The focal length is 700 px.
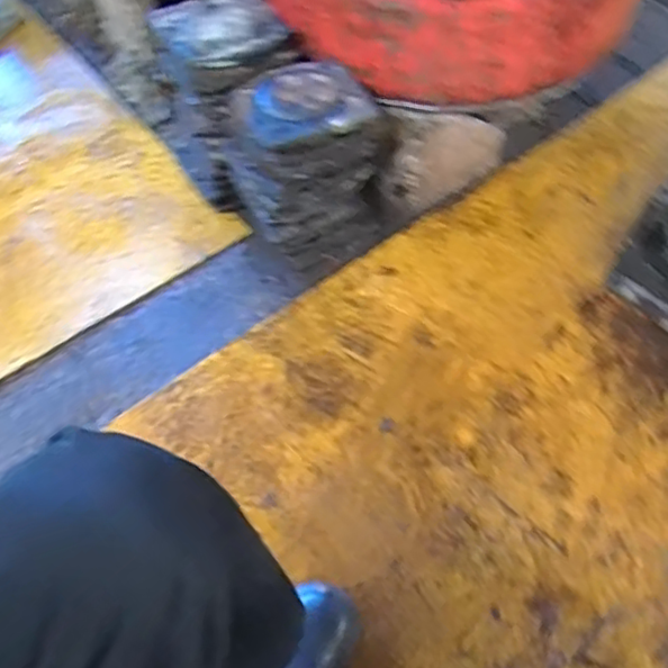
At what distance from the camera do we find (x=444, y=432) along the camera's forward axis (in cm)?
89.7

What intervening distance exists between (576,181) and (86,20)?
35.73 inches

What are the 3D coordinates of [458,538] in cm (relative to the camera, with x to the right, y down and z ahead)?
(14.7, 24.2, 82.7)

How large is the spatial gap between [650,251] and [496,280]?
211 millimetres

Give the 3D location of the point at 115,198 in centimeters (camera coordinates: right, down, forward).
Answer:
(-34.9, -21.6, 111.2)

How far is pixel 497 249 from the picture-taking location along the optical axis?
106.0 centimetres

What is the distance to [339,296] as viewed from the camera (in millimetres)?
1006

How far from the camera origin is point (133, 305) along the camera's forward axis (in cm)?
100.6

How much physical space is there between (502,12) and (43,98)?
770 millimetres

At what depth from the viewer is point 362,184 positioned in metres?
0.99

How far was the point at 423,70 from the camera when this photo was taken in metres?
0.89

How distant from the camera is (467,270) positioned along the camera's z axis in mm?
1042

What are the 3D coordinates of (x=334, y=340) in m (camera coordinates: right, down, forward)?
(0.001, 0.009, 0.967)

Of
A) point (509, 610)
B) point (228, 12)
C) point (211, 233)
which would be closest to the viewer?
point (509, 610)

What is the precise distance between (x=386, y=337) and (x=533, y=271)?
0.836ft

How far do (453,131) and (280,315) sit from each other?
370 millimetres

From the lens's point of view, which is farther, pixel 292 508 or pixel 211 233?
pixel 211 233

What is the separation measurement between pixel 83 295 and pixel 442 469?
1.833 ft

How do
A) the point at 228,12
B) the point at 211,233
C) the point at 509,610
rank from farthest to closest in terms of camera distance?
the point at 211,233 → the point at 228,12 → the point at 509,610

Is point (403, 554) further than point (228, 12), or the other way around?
point (228, 12)

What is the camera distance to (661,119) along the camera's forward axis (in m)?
1.19

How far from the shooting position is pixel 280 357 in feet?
3.12

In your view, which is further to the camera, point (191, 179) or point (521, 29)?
point (191, 179)
